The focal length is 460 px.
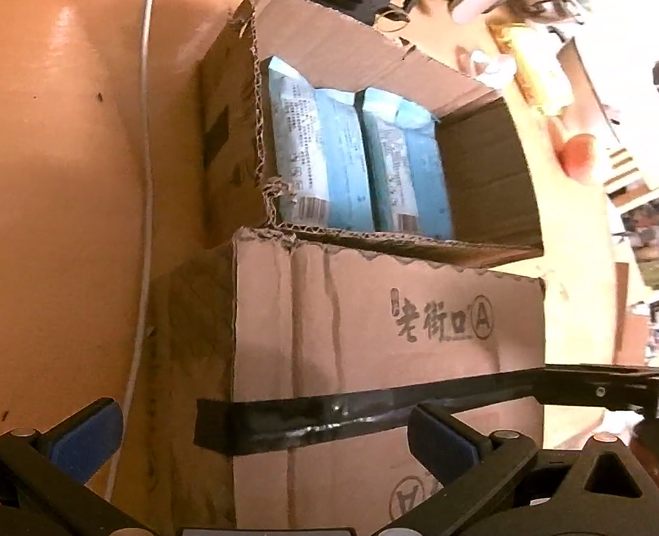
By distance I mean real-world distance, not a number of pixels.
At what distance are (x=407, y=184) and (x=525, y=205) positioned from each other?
95 millimetres

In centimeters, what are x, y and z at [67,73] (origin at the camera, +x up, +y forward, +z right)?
(10.9, 20.0, -13.6)

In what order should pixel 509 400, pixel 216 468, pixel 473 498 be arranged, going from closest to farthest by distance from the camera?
pixel 473 498 → pixel 216 468 → pixel 509 400

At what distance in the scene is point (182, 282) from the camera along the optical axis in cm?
17.7

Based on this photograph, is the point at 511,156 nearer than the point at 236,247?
No

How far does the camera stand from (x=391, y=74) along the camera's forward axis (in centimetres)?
29.2

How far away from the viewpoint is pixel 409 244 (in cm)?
22.5

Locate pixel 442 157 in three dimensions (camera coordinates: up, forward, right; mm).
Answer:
(94, 373, 98)

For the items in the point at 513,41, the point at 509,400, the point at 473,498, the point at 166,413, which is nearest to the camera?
the point at 473,498

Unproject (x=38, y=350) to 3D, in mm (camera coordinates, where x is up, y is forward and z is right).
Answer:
(-36, 172, -130)

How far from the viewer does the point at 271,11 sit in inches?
8.44

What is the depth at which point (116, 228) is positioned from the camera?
20.6 centimetres

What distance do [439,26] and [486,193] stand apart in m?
0.23

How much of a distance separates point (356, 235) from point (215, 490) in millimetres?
119

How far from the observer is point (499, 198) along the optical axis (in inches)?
13.22

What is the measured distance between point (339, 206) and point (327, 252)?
8.9cm

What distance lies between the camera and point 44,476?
0.07 m

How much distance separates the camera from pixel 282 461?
14.4cm

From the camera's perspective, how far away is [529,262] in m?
0.46

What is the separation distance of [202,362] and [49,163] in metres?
0.13

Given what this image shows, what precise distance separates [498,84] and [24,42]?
0.46 m

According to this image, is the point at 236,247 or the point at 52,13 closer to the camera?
the point at 236,247
